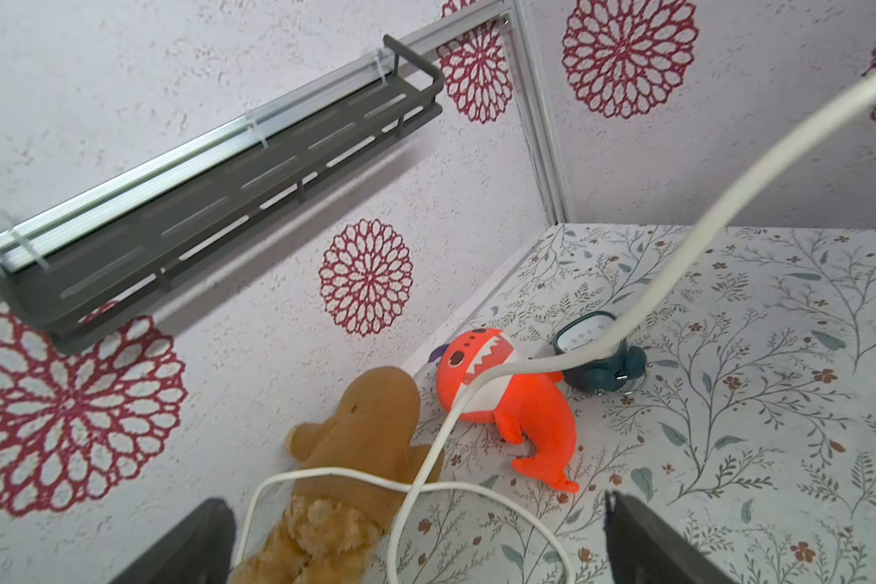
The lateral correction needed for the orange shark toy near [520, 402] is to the right.
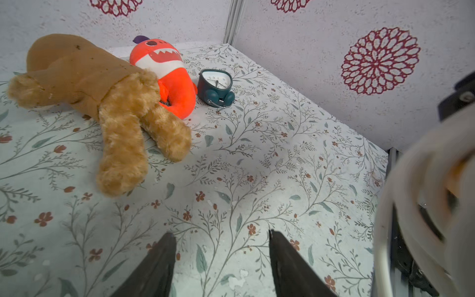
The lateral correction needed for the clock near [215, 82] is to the left.
